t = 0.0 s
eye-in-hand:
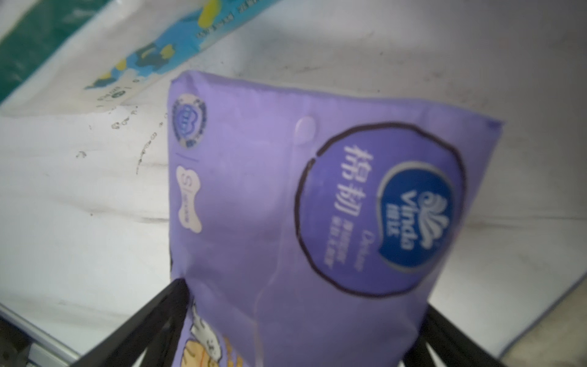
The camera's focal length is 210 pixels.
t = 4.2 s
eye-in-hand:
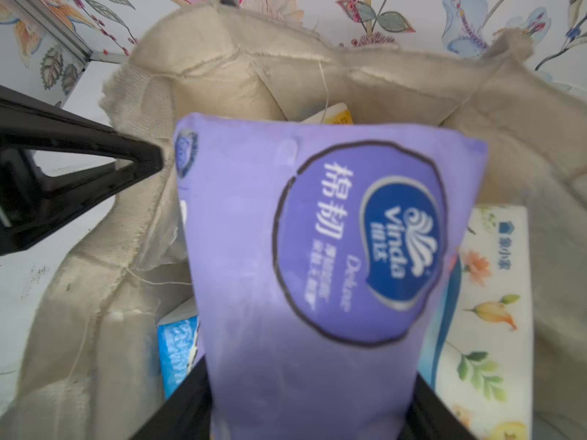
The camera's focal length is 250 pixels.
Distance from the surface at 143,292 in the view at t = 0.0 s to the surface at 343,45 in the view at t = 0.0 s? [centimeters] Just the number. 20.2
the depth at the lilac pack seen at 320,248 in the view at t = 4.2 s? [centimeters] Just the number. 5.7
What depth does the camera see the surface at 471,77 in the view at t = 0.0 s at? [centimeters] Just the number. 9.4
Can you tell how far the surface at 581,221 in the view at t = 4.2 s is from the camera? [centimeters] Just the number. 11.7
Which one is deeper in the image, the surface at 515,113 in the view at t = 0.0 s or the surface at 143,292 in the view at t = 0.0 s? surface at 143,292 in the view at t = 0.0 s
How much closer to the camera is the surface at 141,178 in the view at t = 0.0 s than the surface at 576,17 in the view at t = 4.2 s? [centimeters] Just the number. 15.1
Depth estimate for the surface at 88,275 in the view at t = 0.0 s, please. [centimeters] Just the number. 15.7
